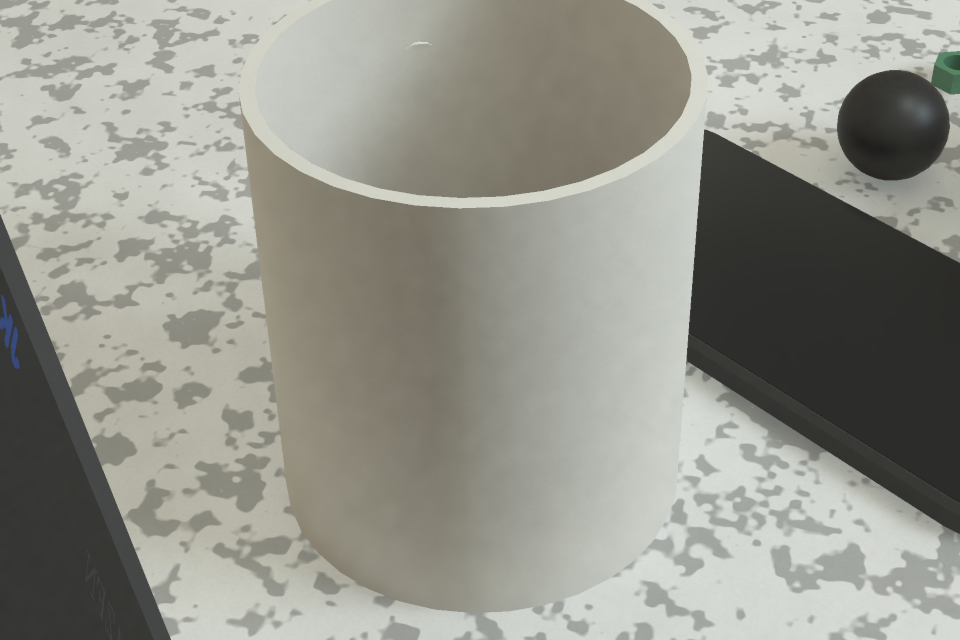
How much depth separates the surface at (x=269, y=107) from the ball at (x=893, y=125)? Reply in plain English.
Roughly 4.5 inches farther from the camera.

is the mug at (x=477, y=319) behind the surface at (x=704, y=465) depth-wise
Nope.

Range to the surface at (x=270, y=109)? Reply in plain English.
About 13.1 inches from the camera.

